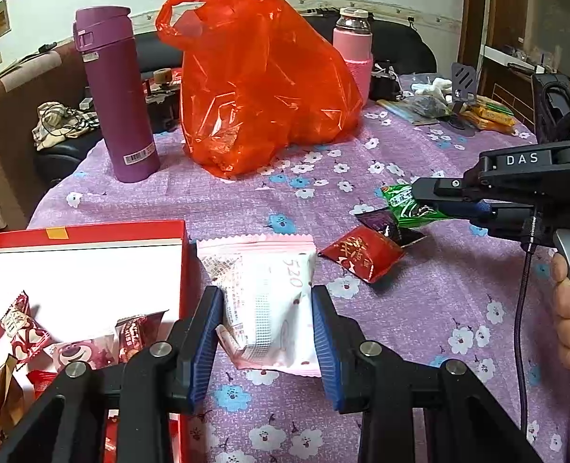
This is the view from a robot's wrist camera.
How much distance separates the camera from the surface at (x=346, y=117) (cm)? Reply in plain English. Around 37.0 cm.
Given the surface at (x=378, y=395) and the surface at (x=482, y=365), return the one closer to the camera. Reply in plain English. The surface at (x=378, y=395) is the nearer one.
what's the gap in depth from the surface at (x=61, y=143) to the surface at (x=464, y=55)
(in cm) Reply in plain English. 31.1 cm behind.
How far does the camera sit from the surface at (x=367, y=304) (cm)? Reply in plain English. The depth is 21.3 cm.
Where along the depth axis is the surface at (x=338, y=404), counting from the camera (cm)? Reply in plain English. Looks like 7.0 cm.
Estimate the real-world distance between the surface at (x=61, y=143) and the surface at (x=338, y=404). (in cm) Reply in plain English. I get 133.1 cm.
